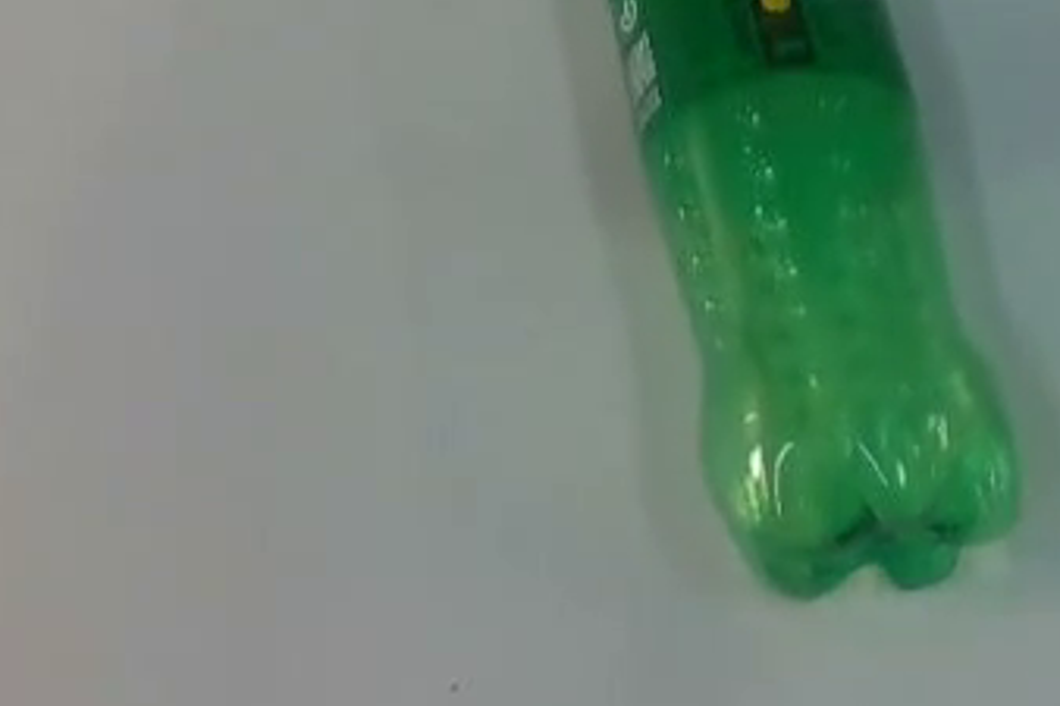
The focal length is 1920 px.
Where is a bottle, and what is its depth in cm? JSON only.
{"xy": [854, 443], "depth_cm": 36.5}
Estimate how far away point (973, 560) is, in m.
0.40
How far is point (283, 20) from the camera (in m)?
0.47
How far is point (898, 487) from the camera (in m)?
0.36
